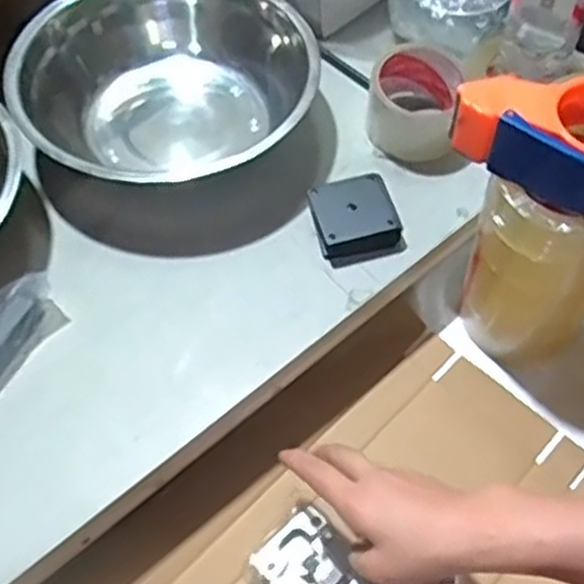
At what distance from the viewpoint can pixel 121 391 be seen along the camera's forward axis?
577 mm

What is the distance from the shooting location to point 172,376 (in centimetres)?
58.7

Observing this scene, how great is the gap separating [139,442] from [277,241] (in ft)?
0.681

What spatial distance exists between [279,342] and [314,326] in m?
0.031

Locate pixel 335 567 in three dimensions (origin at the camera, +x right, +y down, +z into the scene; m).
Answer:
(0.033, 0.205, 0.566)

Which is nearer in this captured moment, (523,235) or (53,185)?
(523,235)

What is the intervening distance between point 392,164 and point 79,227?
27.6cm

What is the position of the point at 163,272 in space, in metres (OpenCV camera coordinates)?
(-0.101, -0.015, 0.637)

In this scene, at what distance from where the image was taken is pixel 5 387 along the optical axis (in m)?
0.584

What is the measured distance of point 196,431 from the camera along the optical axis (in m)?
0.571

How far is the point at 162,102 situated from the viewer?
28.48 inches

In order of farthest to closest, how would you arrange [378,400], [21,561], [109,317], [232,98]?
[232,98], [378,400], [109,317], [21,561]

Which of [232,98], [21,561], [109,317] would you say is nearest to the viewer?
[21,561]

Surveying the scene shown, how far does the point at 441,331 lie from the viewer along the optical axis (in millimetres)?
703

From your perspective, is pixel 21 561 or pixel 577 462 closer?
pixel 21 561

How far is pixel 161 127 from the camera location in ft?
2.410

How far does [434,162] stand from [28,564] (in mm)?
452

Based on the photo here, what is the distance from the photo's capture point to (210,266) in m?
0.647

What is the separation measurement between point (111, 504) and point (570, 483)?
0.364 m

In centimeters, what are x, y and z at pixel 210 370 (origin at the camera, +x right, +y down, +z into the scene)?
(-6.1, 6.0, 59.5)

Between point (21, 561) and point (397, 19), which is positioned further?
point (397, 19)

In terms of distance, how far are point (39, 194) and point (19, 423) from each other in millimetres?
215

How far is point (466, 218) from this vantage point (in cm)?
66.1
